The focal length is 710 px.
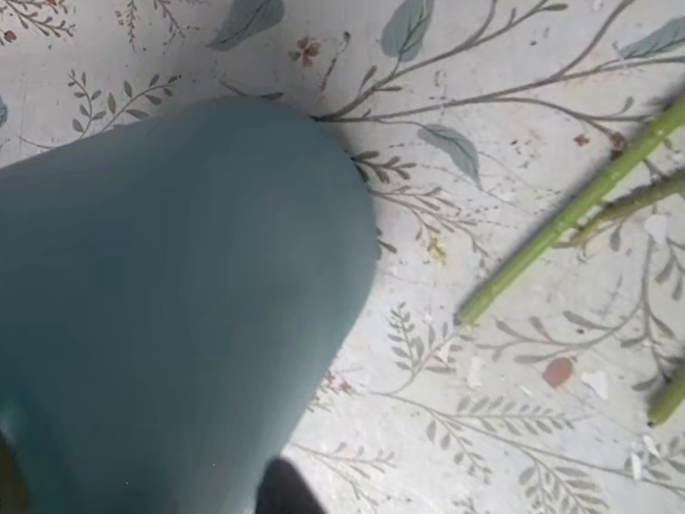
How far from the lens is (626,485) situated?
0.286 m

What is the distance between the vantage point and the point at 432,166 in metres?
0.272

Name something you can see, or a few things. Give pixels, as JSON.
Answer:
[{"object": "blue vase", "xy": [137, 301]}]

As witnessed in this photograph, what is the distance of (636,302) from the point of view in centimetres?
27.3

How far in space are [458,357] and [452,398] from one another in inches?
0.56

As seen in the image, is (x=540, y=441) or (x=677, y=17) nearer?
(x=677, y=17)

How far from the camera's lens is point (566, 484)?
11.37 inches

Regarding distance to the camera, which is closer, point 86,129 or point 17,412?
point 17,412

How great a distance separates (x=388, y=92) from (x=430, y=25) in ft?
0.087

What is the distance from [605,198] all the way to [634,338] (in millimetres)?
43

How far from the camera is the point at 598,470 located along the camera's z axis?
0.939 feet

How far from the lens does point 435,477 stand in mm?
295

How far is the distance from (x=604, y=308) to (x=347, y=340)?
0.084 metres

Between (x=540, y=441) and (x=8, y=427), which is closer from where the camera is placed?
(x=8, y=427)

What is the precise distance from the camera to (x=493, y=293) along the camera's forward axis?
27.5 cm

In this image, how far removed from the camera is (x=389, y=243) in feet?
0.918

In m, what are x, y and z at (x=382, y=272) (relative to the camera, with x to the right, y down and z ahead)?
(0.012, 0.004, 0.282)

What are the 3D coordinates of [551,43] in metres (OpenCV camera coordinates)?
(0.067, -0.068, 0.259)
